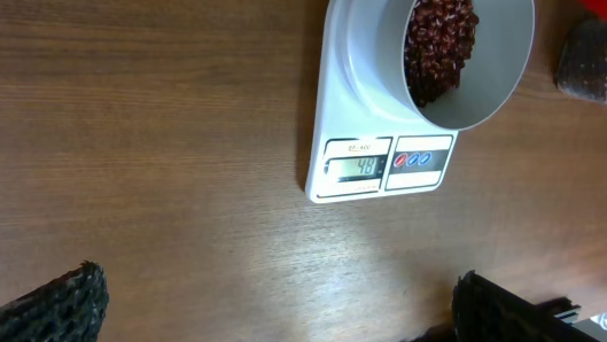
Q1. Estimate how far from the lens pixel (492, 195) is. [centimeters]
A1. Around 45.7 cm.

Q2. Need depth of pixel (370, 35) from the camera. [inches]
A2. Around 10.4 in.

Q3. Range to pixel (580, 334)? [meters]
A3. Around 0.069 m.

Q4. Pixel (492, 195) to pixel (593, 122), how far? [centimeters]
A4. Around 18.4 cm.

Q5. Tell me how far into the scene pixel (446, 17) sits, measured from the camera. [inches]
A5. Around 11.1 in.

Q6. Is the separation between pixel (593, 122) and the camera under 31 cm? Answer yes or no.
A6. No.

